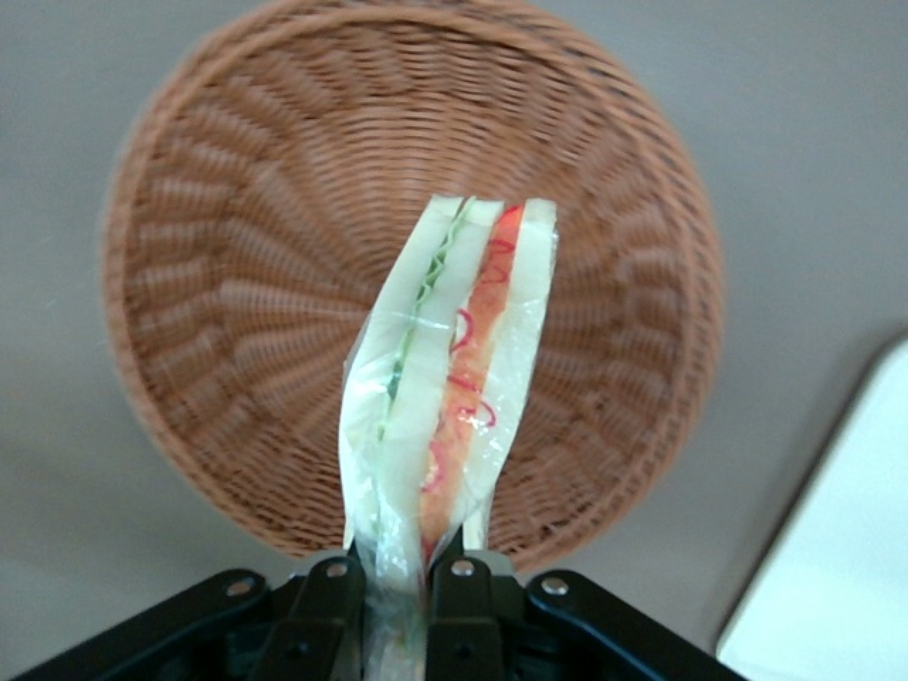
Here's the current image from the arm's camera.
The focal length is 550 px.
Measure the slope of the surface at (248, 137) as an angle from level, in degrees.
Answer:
59
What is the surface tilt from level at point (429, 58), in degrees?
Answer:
64
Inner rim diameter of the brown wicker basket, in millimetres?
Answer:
270
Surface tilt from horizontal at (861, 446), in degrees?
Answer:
2
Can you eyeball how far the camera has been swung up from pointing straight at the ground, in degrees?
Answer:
18
